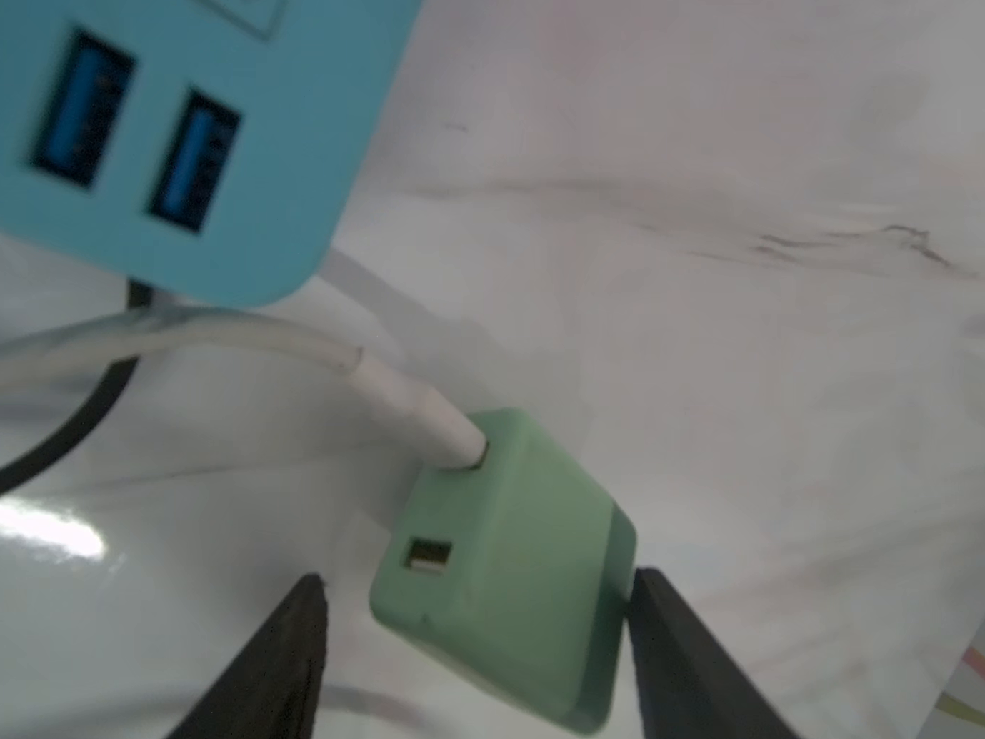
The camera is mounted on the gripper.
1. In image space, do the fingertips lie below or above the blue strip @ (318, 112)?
Below
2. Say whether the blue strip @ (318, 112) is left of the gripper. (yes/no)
Yes
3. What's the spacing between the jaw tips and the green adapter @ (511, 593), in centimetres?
2.2 centimetres
